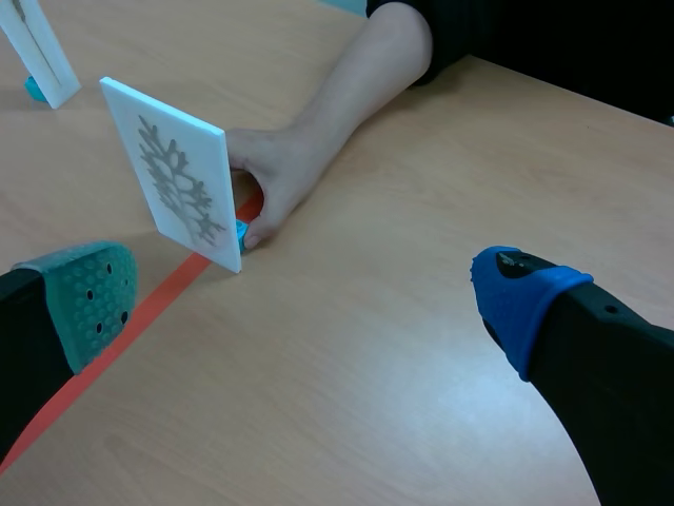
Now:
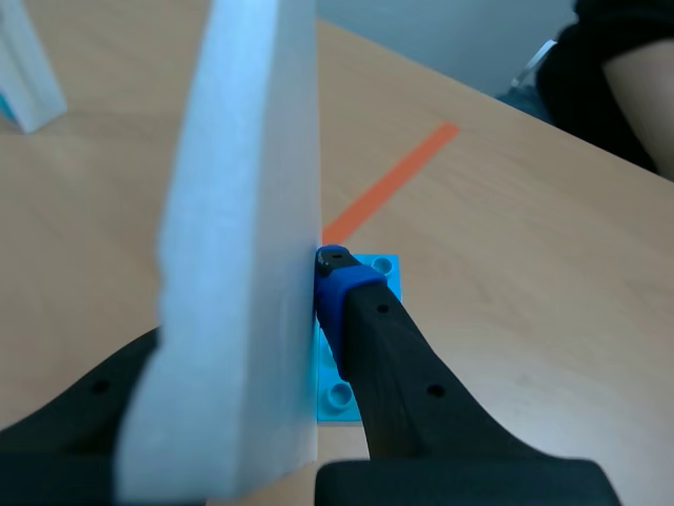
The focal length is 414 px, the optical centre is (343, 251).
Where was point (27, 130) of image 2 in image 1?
[54, 106]
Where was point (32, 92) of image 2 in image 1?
[54, 75]
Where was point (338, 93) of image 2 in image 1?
[297, 50]
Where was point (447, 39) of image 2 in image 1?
out of view
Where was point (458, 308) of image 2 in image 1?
[399, 199]
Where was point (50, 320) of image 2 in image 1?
[106, 233]
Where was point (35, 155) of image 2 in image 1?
[65, 125]
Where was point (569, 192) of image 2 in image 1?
[490, 109]
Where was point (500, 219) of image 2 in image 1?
[433, 135]
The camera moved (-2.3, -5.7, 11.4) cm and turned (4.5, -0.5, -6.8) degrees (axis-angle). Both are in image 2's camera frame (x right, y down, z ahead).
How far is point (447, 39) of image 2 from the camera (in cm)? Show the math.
Same point in image 1: out of view, so can't triangulate
Depth ~ 92.0 cm
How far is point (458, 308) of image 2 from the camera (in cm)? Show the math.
Same point in image 1: (399, 199)
Lens distortion: small
Without the rotation = (399, 199) rotated by (-4.5, 0.5, 6.8) degrees = (406, 239)
Parallax in y = 239 - 308 = -69 px
Pixels from centre = 239 - 251 = -12 px
Depth = (focal length * move down - pixels from centre * move ahead) / parallax = (414 * (-5.7) - (-12) * 11.4) / (-69) = (-2359.8 - (-136.8)) / (-69) = -2223 / (-69) = 32.2 cm
